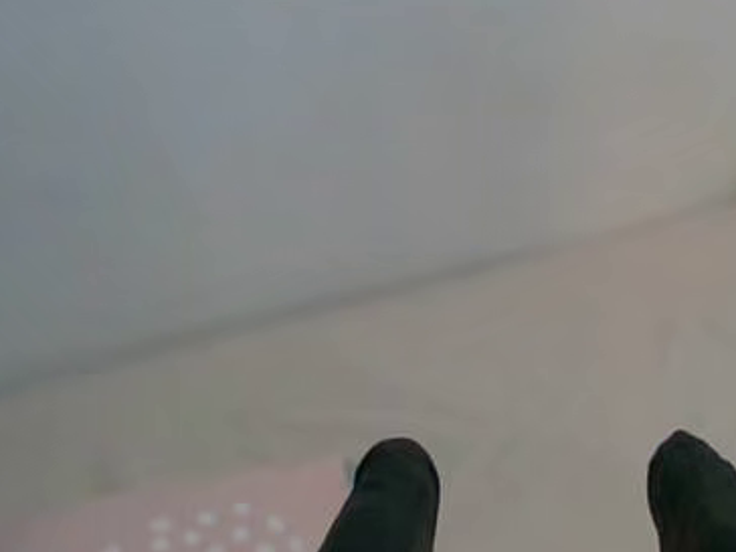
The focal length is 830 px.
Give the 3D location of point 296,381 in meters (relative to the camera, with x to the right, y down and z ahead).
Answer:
(-0.073, 0.110, 0.865)

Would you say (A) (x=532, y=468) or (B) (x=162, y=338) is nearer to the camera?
(A) (x=532, y=468)

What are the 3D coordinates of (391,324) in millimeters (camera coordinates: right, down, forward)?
(28, 57, 945)

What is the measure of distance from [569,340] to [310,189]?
0.333m

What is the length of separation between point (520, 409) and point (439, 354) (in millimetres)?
123

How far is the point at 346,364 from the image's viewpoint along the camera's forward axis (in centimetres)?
88.3

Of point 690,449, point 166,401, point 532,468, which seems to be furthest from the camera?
point 166,401

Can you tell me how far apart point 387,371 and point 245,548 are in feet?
1.245

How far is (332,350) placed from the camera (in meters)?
0.908

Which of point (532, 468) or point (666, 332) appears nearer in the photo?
point (532, 468)

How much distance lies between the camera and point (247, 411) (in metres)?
0.830

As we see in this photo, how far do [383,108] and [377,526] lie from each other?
0.887 meters

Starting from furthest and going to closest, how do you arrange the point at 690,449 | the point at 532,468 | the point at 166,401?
the point at 166,401, the point at 532,468, the point at 690,449

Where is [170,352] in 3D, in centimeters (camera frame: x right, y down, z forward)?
(-21.2, 8.6, 92.9)

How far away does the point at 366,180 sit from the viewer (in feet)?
3.165

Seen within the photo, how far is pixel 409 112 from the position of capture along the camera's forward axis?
954mm

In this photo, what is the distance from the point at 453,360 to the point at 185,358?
289 mm

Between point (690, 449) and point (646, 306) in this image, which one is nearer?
point (690, 449)

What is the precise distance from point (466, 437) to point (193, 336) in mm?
348

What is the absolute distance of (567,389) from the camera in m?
0.817

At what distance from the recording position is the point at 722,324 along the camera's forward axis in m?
0.897

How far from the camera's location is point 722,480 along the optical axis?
0.088 meters

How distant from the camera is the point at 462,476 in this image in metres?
0.725
